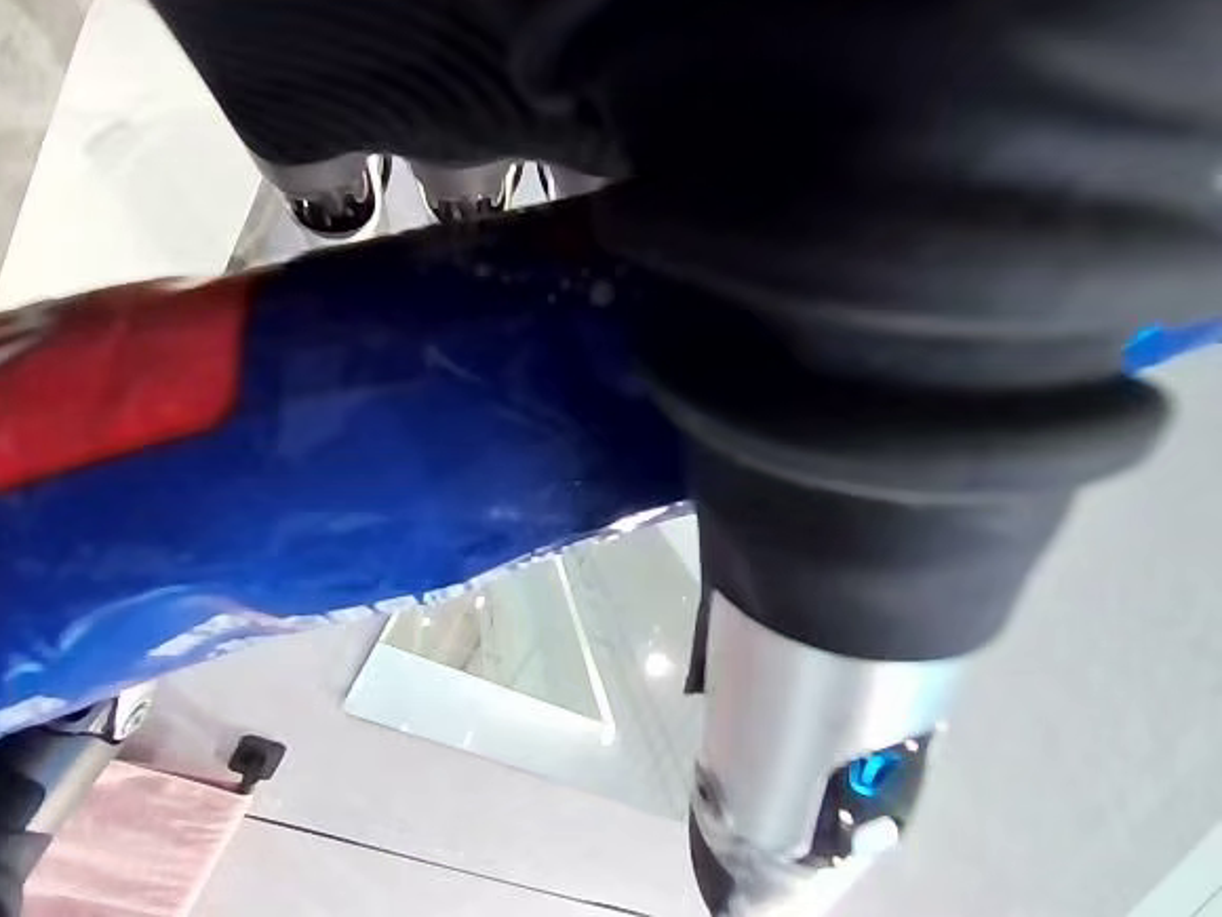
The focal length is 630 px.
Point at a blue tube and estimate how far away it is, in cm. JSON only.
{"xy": [296, 454], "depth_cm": 8.3}
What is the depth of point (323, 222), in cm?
12.9
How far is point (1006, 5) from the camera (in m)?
0.046
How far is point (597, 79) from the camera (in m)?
0.066
